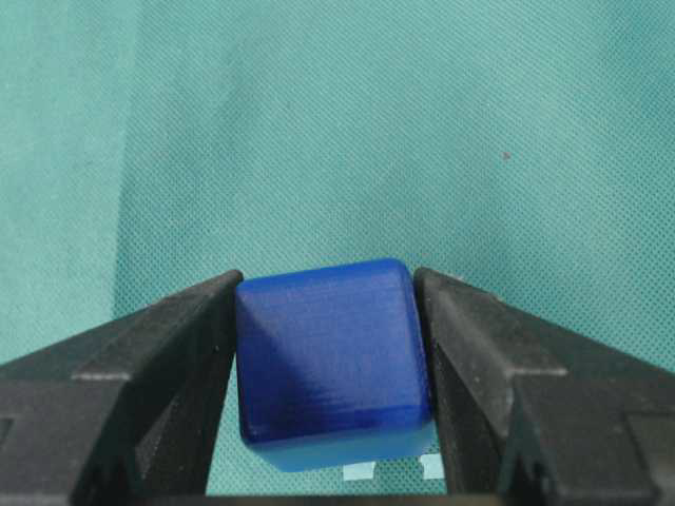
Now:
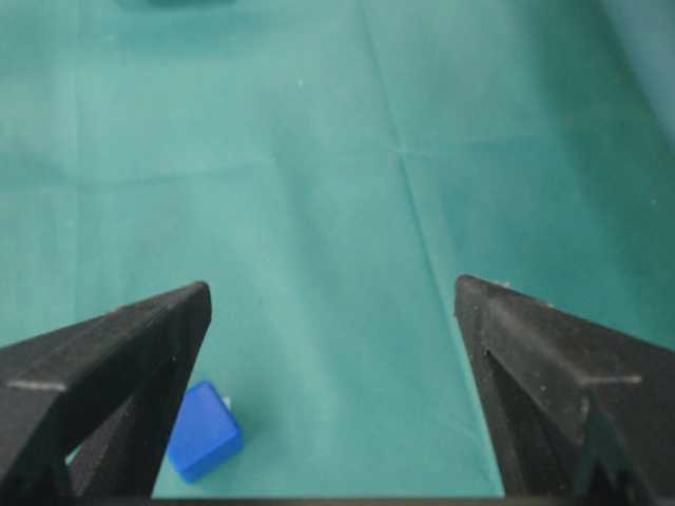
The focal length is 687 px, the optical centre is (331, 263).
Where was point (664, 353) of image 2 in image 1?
on the gripper
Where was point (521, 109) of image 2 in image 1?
out of view
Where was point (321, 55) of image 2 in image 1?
out of view
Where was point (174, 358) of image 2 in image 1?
on the gripper
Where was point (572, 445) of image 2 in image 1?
on the gripper
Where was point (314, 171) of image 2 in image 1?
out of view
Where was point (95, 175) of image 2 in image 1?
out of view
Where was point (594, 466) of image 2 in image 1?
on the gripper
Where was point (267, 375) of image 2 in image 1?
hidden
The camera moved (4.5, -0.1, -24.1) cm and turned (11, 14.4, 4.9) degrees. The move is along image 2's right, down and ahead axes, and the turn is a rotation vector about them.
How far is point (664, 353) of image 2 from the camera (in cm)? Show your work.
Same point in image 1: it moves with the camera, so can't triangulate
Depth ≈ 9.7 cm
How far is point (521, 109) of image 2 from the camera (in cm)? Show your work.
Same point in image 1: out of view, so can't triangulate
Depth ≈ 54.0 cm
